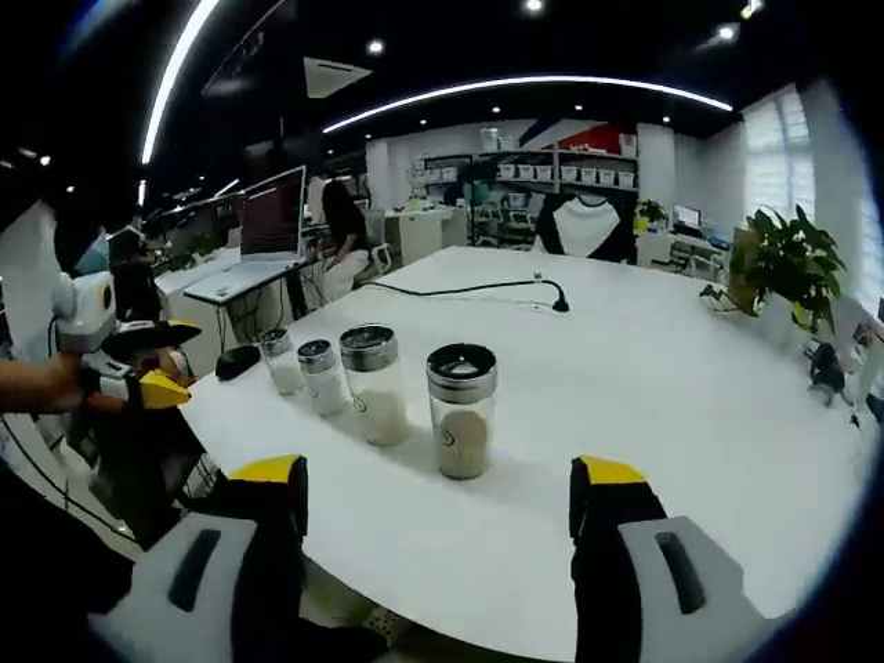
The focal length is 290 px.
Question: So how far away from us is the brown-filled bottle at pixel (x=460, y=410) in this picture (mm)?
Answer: 215 millimeters

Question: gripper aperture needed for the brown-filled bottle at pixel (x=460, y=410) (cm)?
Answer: 5.1 centimeters

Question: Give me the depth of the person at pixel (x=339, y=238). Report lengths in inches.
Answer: 81.7 inches

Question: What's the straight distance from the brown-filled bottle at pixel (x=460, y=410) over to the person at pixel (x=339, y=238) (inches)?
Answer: 85.0 inches

